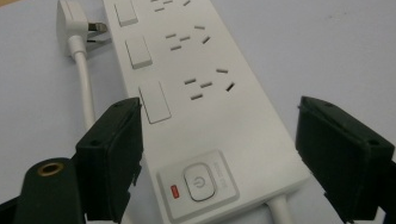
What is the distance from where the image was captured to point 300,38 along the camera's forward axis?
226mm

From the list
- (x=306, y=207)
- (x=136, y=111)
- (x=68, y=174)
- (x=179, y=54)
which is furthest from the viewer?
(x=179, y=54)

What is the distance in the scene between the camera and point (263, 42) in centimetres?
22.4

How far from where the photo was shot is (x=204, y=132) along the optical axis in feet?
0.51

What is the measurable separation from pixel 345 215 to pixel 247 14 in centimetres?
20.3

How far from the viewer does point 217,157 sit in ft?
0.48

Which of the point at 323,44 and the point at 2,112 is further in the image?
the point at 323,44

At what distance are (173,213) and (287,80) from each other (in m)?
0.13

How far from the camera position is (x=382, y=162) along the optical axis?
2.73 inches

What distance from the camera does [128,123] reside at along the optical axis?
83 mm

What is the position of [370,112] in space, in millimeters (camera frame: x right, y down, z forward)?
(126, 0, 192)

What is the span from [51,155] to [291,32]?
216 mm

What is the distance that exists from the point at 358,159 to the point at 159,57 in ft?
0.47

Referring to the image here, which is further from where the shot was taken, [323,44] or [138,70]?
[323,44]

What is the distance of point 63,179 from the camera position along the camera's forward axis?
0.06 metres

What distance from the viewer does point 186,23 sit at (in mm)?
200

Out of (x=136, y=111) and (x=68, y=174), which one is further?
(x=136, y=111)

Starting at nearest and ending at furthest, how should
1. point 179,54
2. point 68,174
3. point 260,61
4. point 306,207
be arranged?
1. point 68,174
2. point 306,207
3. point 179,54
4. point 260,61

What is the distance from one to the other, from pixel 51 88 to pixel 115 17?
0.08 meters

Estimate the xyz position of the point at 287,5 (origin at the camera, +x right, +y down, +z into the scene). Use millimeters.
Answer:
(87, -103, 247)

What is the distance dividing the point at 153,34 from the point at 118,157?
0.14m

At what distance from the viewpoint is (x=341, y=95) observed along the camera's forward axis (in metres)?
0.20

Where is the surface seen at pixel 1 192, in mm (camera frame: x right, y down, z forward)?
(-125, 51, 164)
